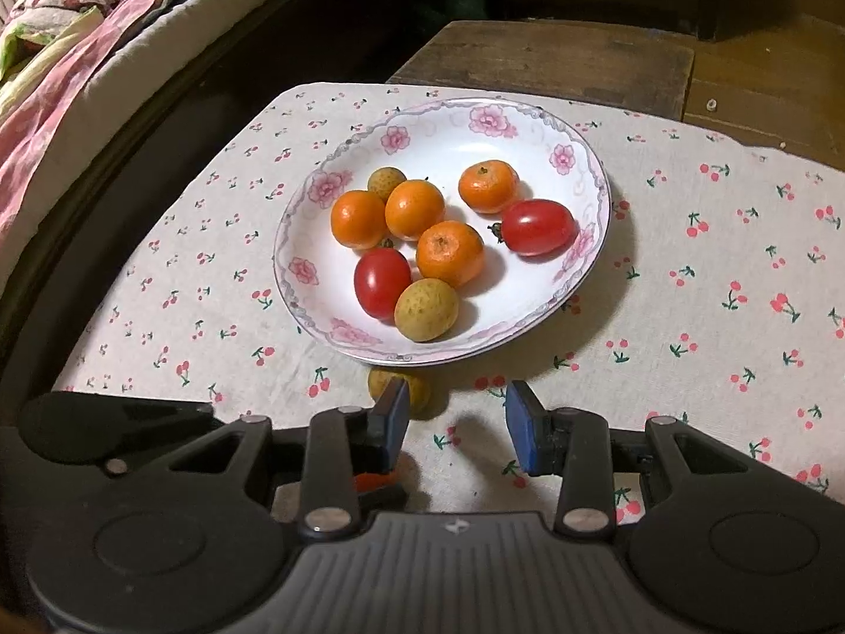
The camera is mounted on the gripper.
For grasp planning: is the width of the small tan round fruit at pixel x=427, y=307 less than 1.5 cm? Yes or no?
No.
the move from the small tan round fruit at pixel x=427, y=307 to the yellow-brown round fruit at pixel x=421, y=398 in camera left/right, up/down, forward/back?
Left 0 cm / down 4 cm / back 0 cm.
